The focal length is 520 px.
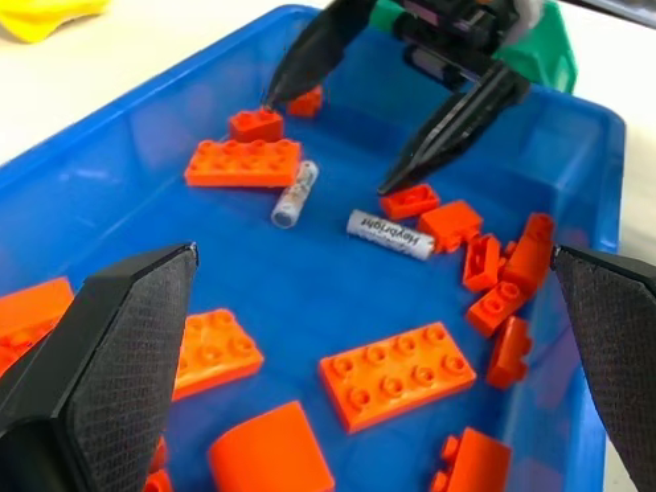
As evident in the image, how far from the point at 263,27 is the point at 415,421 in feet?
0.808

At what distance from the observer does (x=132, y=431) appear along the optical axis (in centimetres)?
7.1

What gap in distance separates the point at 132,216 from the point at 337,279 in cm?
11.0

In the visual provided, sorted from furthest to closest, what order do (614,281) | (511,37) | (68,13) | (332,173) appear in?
(68,13) → (332,173) → (511,37) → (614,281)

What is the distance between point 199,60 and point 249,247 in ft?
0.351

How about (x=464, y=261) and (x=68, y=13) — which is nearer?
(x=464, y=261)

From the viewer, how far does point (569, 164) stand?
32.6 centimetres

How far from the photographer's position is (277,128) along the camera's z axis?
31.5cm

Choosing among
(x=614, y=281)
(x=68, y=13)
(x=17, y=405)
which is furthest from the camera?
(x=68, y=13)

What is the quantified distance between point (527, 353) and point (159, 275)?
189 millimetres

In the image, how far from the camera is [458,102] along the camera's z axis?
0.228 meters

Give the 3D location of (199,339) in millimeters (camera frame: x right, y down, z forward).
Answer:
(-50, 36, 205)

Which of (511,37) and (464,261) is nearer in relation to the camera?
(511,37)

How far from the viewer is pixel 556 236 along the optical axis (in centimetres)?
29.0

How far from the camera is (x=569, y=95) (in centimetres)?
31.4

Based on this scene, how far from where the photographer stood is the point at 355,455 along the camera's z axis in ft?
0.647

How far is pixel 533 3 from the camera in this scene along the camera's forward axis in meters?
0.220

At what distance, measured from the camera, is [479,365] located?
0.765 feet

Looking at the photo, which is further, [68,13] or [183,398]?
[68,13]

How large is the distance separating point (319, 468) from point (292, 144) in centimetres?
18.1

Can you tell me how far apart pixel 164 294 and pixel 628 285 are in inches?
2.84

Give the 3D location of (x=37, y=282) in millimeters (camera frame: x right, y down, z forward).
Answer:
(-127, 16, 226)

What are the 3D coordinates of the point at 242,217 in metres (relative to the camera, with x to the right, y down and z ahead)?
(-0.046, -0.015, 0.278)
